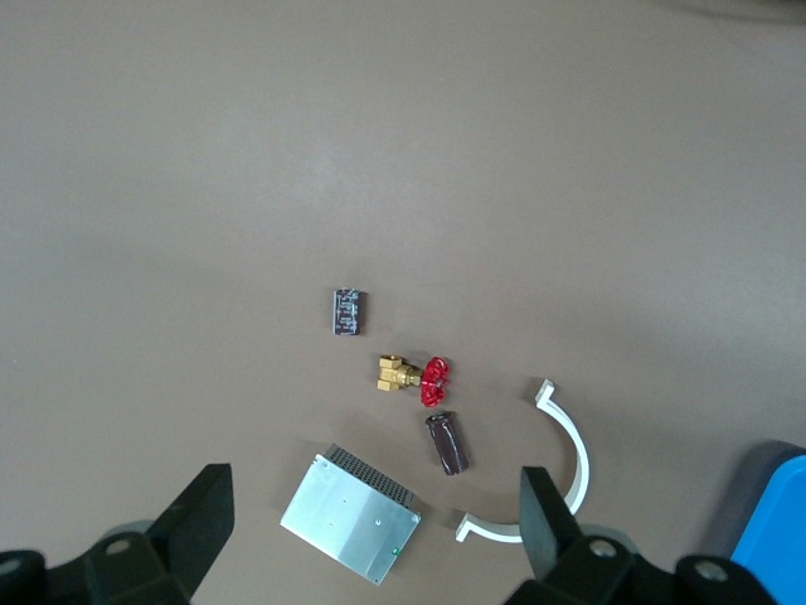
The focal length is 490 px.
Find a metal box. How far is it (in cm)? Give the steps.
Pixel: (348, 509)
Opposite edges: (303, 481), (404, 545)
Size in pixels = √((404 - 303)² + (545 - 481)²) = 120 px
Actual size ≈ 12.8 cm
Depth = focal length × actual size / size in pixels = 490 × 12.8 / 120 = 52.3 cm
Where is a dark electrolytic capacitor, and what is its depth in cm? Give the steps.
Pixel: (441, 422)
Opposite edges: (438, 414), (456, 473)
Size in pixels = √((456 - 438)² + (473 - 414)²) = 62 px
Actual size ≈ 6.5 cm
Depth = focal length × actual size / size in pixels = 490 × 6.5 / 62 = 51.4 cm
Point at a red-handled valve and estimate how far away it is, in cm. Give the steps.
Pixel: (435, 374)
Opposite edges: (435, 357), (435, 406)
Size in pixels = 406 - 357 = 49 px
Actual size ≈ 5.1 cm
Depth = focal length × actual size / size in pixels = 490 × 5.1 / 49 = 51.0 cm
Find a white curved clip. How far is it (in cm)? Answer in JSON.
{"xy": [501, 532], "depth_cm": 52.1}
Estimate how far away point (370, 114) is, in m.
0.514
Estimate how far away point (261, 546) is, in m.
0.590
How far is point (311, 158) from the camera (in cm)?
53.0
